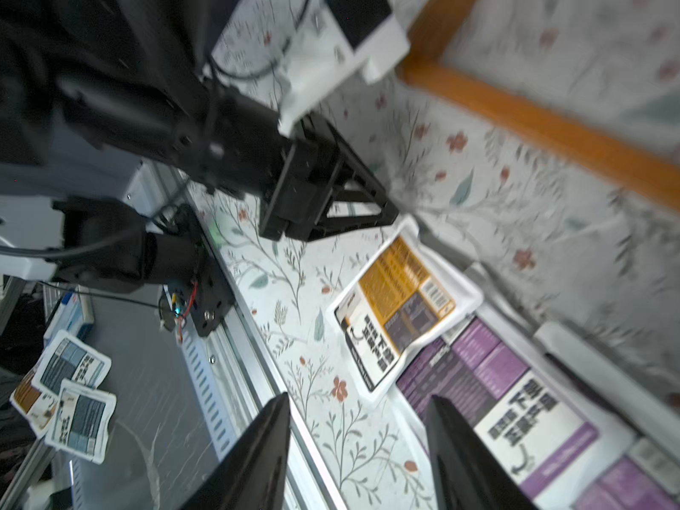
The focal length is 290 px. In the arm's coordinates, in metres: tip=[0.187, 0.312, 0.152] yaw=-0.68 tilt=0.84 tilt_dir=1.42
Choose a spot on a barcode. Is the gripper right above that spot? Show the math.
Barcode: at (432, 291)
Going straight down, the gripper lands at: (446, 369)
Offset right in the image ≈ -0.006 m
Offset up in the image ≈ 0.049 m
Image right, in the arm's axes = (cos(yaw), sin(yaw)) = (cos(-0.68), sin(-0.68)) = (0.778, -0.629)
Image up, in the arm's axes = (-sin(yaw), cos(yaw)) = (0.629, 0.778)
Move = offset right * image right + offset up * image up = -0.006 * (0.778, -0.629) + 0.049 * (0.629, 0.778) = (0.026, 0.042) m
New position = tip + move = (0.187, 0.312) + (0.026, 0.042) = (0.213, 0.354) m
Length of the move = sqrt(0.026^2 + 0.042^2) = 0.049 m
Lined up (within 0.02 m)? 0.049 >= 0.02, so no
